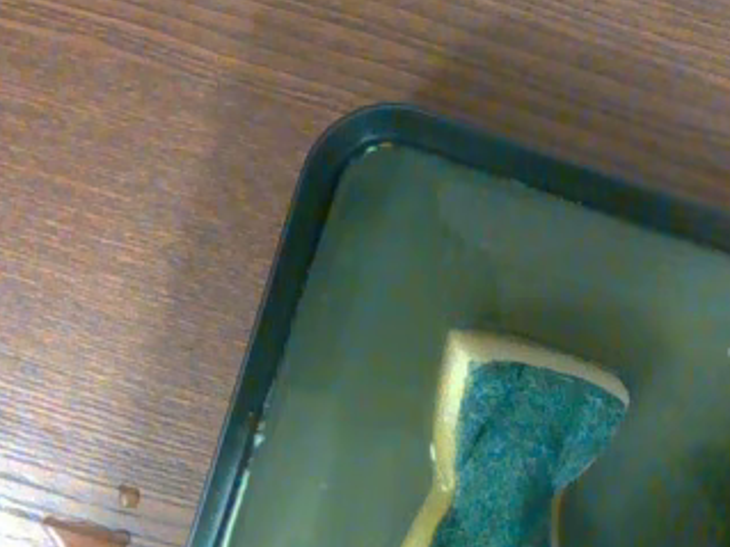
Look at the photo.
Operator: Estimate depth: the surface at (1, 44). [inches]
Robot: 9.6 in or so.
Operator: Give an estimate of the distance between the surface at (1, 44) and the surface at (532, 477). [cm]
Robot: Around 21.8 cm, point to point.
